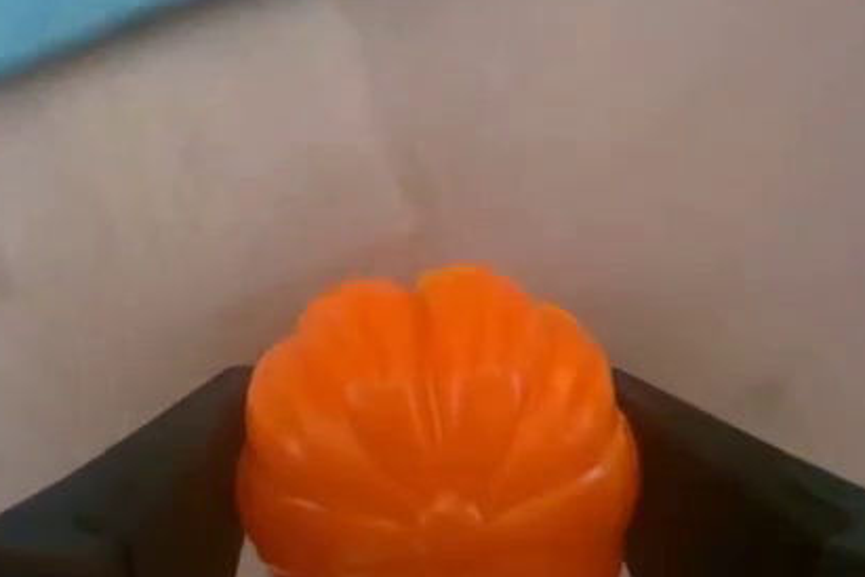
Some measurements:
**Question:** Quick one: lateral offset from the jaws to the orange ribbed pumpkin at [438, 458]?
**Answer:** left: 0.3 cm

